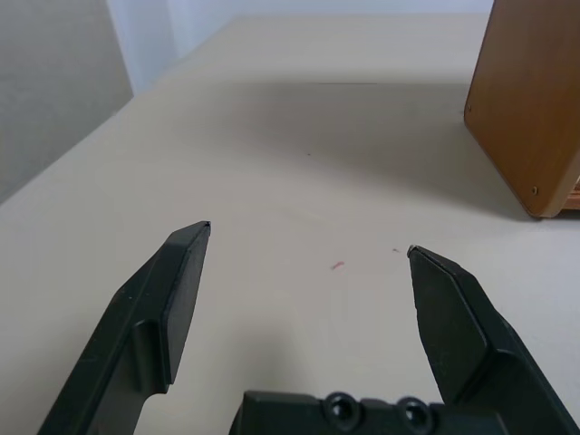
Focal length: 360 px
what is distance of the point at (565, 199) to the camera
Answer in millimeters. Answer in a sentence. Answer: The point at (565, 199) is at a depth of 207 mm.
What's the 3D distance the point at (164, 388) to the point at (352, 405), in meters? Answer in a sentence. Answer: The distance from the point at (164, 388) to the point at (352, 405) is 0.040 m.
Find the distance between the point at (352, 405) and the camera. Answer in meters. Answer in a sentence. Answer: The range from the camera to the point at (352, 405) is 0.062 m.
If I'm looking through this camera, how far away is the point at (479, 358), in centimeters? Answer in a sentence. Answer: Along the camera's viewing axis, the point at (479, 358) is 6.9 cm out.
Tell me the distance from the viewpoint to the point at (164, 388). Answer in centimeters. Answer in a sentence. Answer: The distance between the lens and the point at (164, 388) is 7.5 cm.
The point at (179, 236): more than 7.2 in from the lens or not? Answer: no
